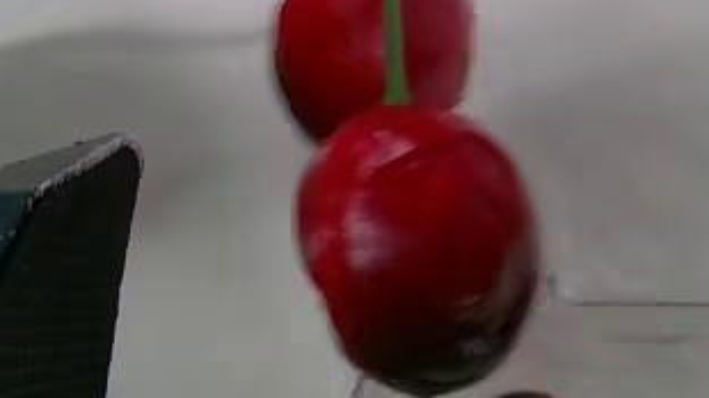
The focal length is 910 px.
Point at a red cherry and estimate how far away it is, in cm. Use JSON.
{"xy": [417, 229], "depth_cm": 8.0}
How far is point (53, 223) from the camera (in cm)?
7.6
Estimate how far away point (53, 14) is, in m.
0.338
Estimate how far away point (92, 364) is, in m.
0.084
